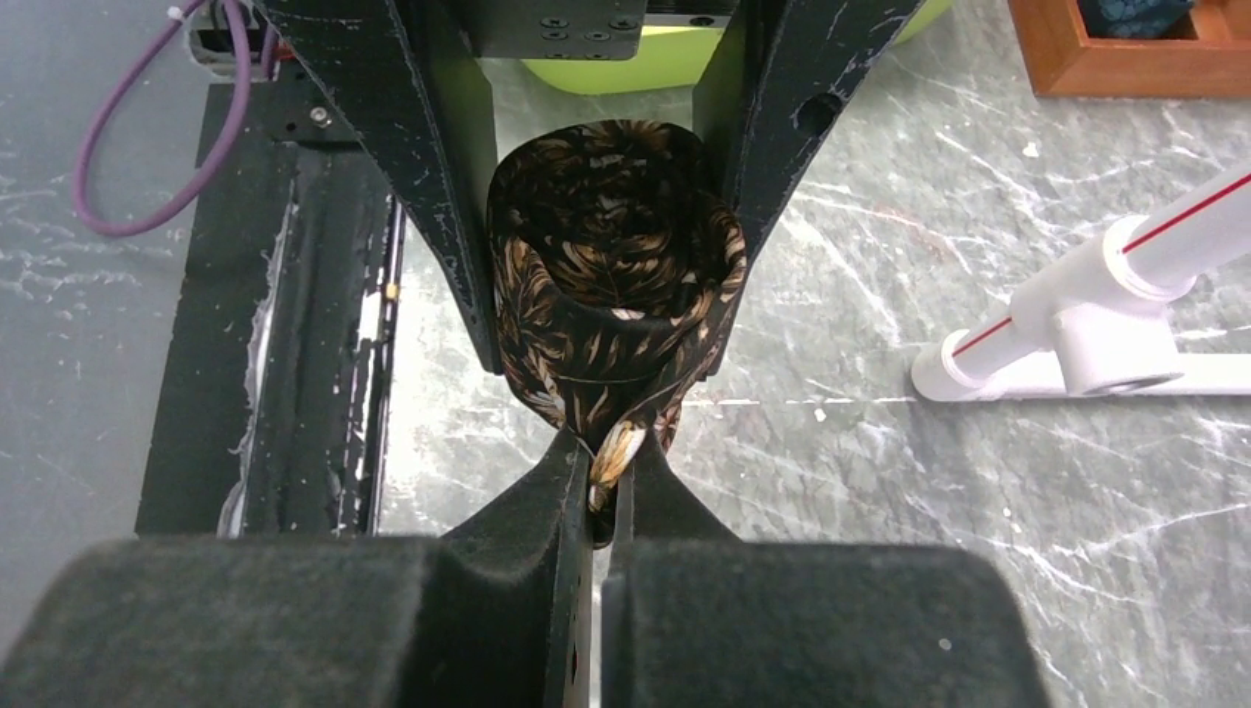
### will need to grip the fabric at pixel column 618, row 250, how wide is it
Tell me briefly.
Somewhere near 5.0 cm.

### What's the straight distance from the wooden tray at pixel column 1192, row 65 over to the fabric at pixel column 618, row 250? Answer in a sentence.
That's roughly 53.8 cm.

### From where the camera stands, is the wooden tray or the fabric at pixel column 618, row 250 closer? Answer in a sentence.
The fabric is closer to the camera.

